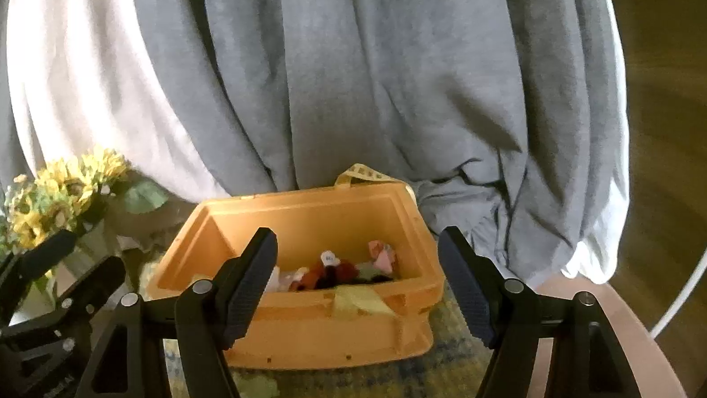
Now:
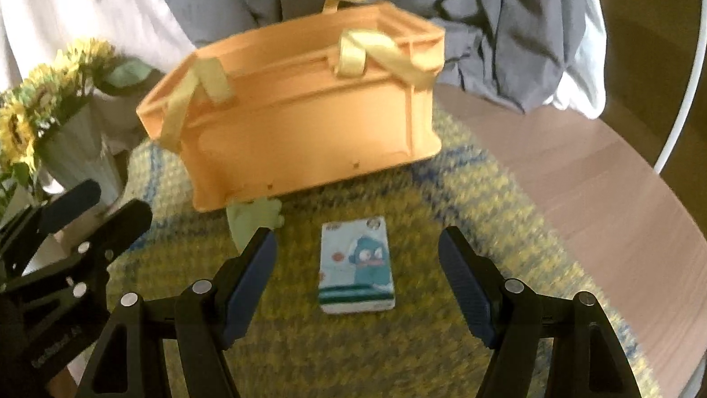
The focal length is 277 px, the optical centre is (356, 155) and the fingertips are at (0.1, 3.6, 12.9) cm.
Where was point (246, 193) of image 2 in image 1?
[247, 361]
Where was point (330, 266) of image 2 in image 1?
out of view
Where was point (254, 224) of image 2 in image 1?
[252, 394]
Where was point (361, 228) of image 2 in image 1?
out of view
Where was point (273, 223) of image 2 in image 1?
[269, 394]
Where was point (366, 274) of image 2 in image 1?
out of view
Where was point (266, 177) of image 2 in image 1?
[266, 351]
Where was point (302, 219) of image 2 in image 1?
[295, 394]
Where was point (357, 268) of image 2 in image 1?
out of view
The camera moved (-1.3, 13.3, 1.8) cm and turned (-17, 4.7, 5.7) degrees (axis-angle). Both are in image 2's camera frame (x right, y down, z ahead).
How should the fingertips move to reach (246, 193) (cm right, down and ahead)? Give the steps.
Same point in image 1: (247, 361)
Lens distortion: too large to triangulate
Depth by eye ≈ 27.3 cm
Right of the camera ≈ -11.6 cm
Down from the camera ≈ 4.0 cm
From the fingertips = (right, down, depth) - fingertips = (-11.6, 4.0, 27.3) - (0.1, 3.6, 12.9) = (-11.7, 0.4, 14.4) cm
Between the fingers? no
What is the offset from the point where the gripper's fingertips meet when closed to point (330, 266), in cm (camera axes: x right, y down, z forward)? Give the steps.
Same point in image 1: out of view, so can't triangulate
Depth by eye ≈ 18.8 cm
Right of the camera ≈ -1.9 cm
Down from the camera ≈ 8.0 cm
From the fingertips = (right, down, depth) - fingertips = (-1.9, 8.0, 18.8) - (0.1, 3.6, 12.9) = (-2.0, 4.4, 5.9) cm
Between the fingers? no
